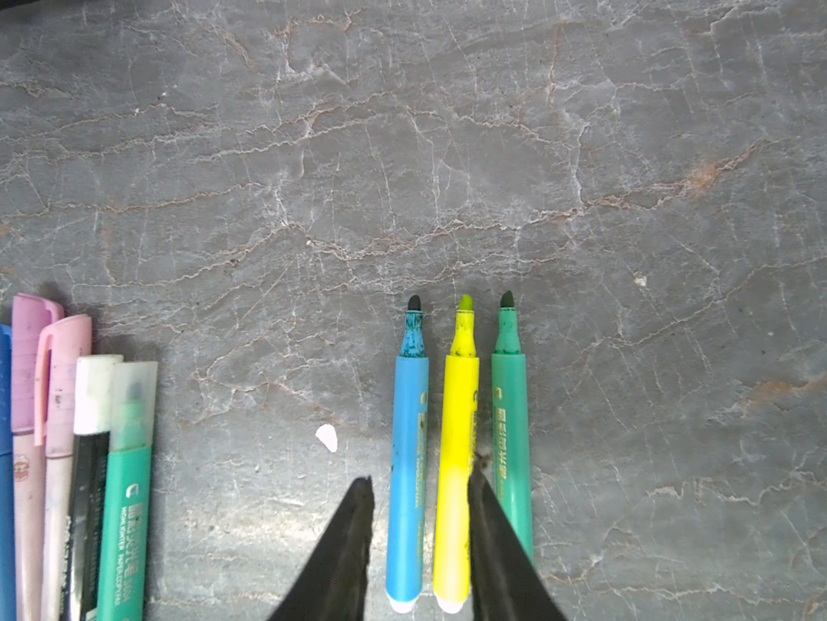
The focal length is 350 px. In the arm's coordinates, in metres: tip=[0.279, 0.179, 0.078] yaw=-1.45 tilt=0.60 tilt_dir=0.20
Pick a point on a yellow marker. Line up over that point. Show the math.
Yellow marker: pixel (456, 457)
Where the gripper would land: (419, 444)
Gap right in the image ≈ 0.015 m
Gap up in the image ≈ -0.005 m
Image right, in the arm's axes = (cos(yaw), sin(yaw)) = (cos(-1.45), sin(-1.45)) = (0.121, -0.993)
Image up, in the arm's axes = (-sin(yaw), cos(yaw)) = (0.993, 0.121)
Move = gap right · image right + gap up · image up = 0.015 · (0.121, -0.993) + (-0.005) · (0.993, 0.121) = (-0.003, -0.015) m
Goal = tip + move = (0.279, 0.179) + (-0.003, -0.015) = (0.276, 0.164) m
Length of the move = √((-0.003)² + (-0.015)²) = 0.015 m
Lined up to begin with (within 0.02 m)? 0.015 < 0.02, so yes
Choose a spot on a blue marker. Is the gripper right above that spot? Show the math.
Blue marker: pixel (409, 457)
Where the gripper would land: (419, 444)
Gap right in the image ≈ -0.005 m
Gap up in the image ≈ -0.004 m
Image right, in the arm's axes = (cos(yaw), sin(yaw)) = (cos(-1.45), sin(-1.45)) = (0.121, -0.993)
Image up, in the arm's axes = (-sin(yaw), cos(yaw)) = (0.993, 0.121)
Move = gap right · image right + gap up · image up = -0.005 · (0.121, -0.993) + (-0.004) · (0.993, 0.121) = (-0.005, 0.004) m
Goal = tip + move = (0.279, 0.179) + (-0.005, 0.004) = (0.274, 0.183) m
Length of the move = √((-0.005)² + 0.004²) = 0.006 m
Lined up (within 0.02 m)? 0.006 < 0.02, so yes
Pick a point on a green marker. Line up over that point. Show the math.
Green marker: pixel (511, 409)
Where the gripper would land: (419, 444)
Gap right in the image ≈ 0.039 m
Gap up in the image ≈ 0.012 m
Image right, in the arm's axes = (cos(yaw), sin(yaw)) = (cos(-1.45), sin(-1.45)) = (0.121, -0.993)
Image up, in the arm's axes = (-sin(yaw), cos(yaw)) = (0.993, 0.121)
Move = gap right · image right + gap up · image up = 0.039 · (0.121, -0.993) + 0.012 · (0.993, 0.121) = (0.017, -0.037) m
Goal = tip + move = (0.279, 0.179) + (0.017, -0.037) = (0.296, 0.142) m
Length of the move = √(0.017² + (-0.037)²) = 0.041 m
Lined up to begin with (within 0.02 m)? 0.041 ≥ 0.02, so no
